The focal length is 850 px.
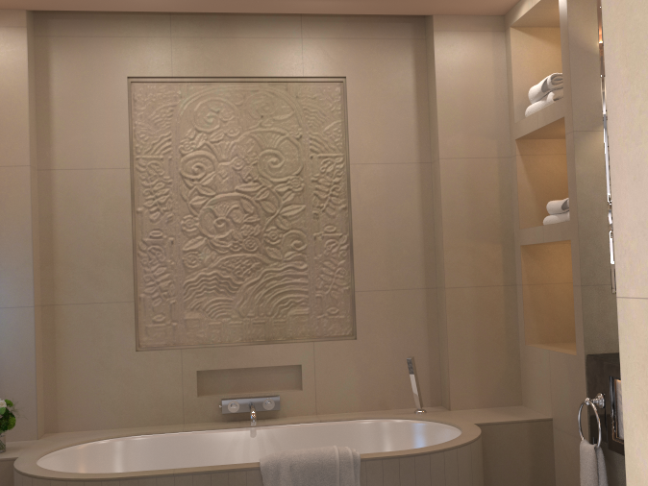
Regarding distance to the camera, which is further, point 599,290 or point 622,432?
point 599,290

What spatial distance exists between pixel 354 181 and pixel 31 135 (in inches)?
60.4

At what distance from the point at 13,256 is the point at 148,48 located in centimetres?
118

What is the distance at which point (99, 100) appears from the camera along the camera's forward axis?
4148 millimetres

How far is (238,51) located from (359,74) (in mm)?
609

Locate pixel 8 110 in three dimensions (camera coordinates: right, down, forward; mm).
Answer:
(-1433, -601, 3947)

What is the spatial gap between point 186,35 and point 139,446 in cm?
197

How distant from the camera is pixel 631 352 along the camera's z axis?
137 cm

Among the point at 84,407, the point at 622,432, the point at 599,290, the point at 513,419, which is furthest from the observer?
the point at 84,407

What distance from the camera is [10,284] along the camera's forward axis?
12.8 feet

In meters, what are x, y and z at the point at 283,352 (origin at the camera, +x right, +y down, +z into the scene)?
(-0.20, 0.54, 4.20)

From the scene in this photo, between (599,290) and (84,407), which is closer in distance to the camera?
(599,290)

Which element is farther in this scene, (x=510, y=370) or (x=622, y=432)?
(x=510, y=370)

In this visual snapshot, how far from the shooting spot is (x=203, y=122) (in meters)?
4.23

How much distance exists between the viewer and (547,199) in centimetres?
417

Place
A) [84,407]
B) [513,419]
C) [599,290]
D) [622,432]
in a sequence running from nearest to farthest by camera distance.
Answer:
[622,432] < [599,290] < [513,419] < [84,407]

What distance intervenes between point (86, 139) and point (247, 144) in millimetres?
766

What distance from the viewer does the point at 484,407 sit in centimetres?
416

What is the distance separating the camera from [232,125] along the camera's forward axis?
167 inches

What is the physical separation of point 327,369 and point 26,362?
140 cm

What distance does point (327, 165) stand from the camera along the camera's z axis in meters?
4.30

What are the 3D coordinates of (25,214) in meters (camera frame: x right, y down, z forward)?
(-1.35, -0.13, 3.94)

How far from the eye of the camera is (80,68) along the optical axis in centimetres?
414
